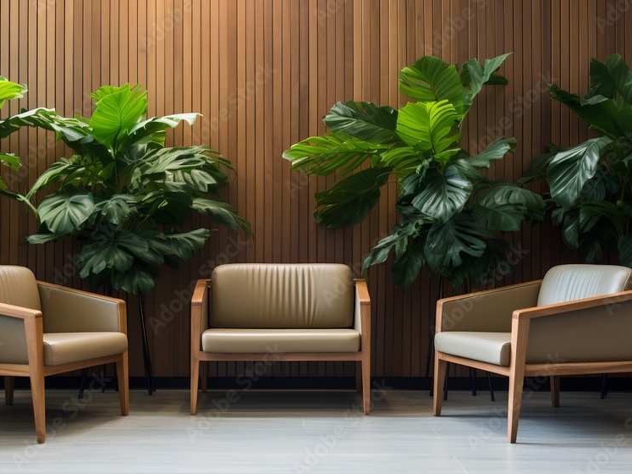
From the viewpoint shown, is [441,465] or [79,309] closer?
[441,465]

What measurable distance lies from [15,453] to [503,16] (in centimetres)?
412

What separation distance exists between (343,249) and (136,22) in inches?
85.5

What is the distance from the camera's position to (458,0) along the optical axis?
4.72 metres

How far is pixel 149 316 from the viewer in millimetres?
4566

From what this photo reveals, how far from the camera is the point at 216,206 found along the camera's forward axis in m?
4.20

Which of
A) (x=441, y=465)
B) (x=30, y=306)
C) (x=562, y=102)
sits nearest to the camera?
(x=441, y=465)

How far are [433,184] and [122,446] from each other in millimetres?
2220

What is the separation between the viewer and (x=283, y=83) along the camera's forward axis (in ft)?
15.3

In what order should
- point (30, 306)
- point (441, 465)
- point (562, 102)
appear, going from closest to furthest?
point (441, 465) < point (30, 306) < point (562, 102)

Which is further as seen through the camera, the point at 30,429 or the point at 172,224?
the point at 172,224

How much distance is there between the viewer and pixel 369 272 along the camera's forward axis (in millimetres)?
4661

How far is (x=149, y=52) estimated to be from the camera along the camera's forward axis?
4604mm

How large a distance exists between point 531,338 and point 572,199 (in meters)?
0.94

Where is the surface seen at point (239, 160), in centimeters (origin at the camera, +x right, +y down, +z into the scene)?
(-54, -54, 465)

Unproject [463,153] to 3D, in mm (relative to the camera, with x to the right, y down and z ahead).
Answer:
(925, -526, 4217)

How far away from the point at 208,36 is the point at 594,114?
260 centimetres

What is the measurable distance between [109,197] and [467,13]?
9.16 feet

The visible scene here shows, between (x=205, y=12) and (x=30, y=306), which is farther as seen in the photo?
(x=205, y=12)

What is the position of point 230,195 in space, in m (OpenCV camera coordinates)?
(-0.61, -0.30, 4.63)

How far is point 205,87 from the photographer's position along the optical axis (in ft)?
15.2

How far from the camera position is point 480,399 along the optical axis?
4331mm

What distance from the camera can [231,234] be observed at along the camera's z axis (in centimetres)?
464
